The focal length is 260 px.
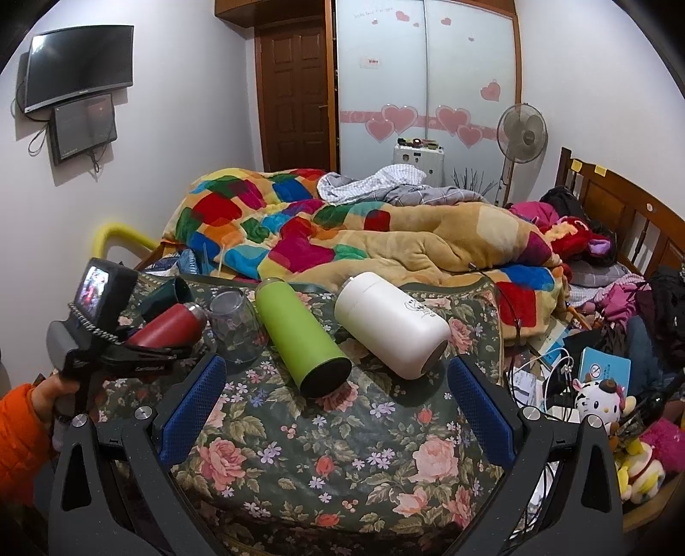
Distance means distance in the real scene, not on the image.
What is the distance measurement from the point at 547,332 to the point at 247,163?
293.6 centimetres

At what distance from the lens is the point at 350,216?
826 mm

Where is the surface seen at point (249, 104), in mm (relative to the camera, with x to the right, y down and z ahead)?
(-938, -1976, 2326)

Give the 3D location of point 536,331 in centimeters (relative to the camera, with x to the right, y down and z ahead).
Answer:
(48.5, 11.6, 49.0)

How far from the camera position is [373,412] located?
27.4 centimetres

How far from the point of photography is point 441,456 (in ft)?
0.728

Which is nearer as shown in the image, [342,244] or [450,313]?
[450,313]

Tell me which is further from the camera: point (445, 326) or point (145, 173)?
point (145, 173)

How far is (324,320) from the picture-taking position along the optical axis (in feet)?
1.289

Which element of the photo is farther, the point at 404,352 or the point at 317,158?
the point at 317,158

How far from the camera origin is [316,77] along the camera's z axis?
208.1 centimetres

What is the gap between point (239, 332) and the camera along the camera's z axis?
1.025 feet

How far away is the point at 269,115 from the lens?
2404 millimetres

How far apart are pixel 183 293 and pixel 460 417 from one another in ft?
1.524

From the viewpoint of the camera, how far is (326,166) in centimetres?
266.2

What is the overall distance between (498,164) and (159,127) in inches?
102.10

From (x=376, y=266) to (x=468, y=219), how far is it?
0.910 feet

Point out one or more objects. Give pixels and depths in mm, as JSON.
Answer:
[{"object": "green cup", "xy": [299, 338], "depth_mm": 294}, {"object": "quilt-covered bed", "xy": [342, 226], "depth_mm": 820}, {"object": "red cup", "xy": [169, 327], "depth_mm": 277}, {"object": "white cup", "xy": [389, 325], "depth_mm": 281}]
